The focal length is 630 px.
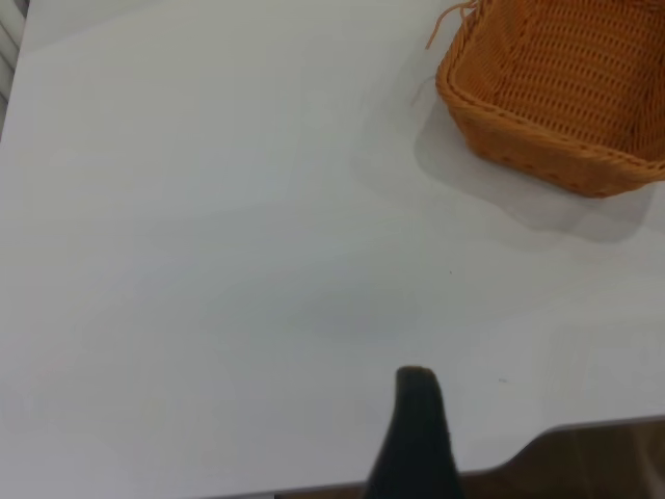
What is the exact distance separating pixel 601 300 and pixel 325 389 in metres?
0.221

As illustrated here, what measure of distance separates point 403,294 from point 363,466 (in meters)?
0.135

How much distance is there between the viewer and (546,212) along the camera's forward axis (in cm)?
53.2

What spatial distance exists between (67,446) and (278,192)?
25.8 centimetres

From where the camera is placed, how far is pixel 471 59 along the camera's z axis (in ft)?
1.742

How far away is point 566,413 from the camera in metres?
0.450

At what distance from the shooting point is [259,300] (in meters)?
0.508

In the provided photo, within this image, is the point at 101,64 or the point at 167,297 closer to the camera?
the point at 167,297

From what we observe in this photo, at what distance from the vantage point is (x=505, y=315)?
1.606ft

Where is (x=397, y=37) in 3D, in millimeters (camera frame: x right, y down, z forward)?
(58, -219, 640)

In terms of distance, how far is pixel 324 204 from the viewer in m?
0.549

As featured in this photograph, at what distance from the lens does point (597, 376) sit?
0.461 meters

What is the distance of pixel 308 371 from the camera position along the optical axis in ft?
1.568

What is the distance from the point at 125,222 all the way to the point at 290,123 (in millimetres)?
174

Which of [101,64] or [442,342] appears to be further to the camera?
[101,64]

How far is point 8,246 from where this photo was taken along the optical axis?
54.5 centimetres

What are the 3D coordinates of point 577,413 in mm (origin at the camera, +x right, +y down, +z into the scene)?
(166, 110, 450)

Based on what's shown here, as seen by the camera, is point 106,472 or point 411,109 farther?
point 411,109

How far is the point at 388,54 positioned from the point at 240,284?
28.0cm

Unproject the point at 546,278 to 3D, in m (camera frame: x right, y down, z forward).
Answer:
(0.162, 0.017, 0.503)

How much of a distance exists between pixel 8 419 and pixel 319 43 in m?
0.436
